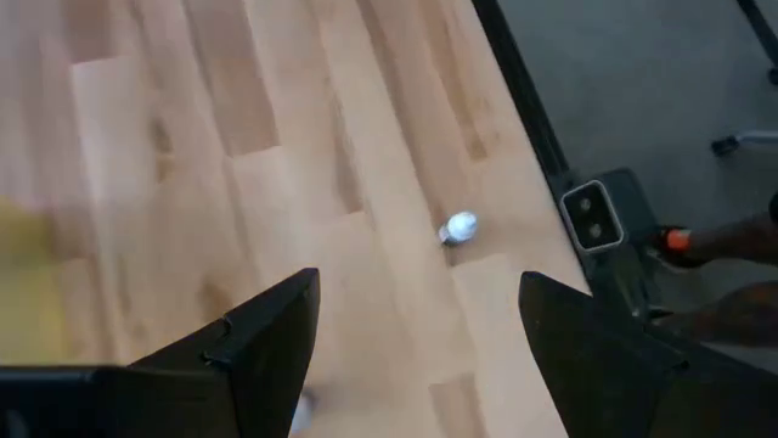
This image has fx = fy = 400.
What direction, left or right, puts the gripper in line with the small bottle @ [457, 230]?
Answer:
right
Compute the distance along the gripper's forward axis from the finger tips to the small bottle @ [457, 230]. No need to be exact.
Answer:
5 inches
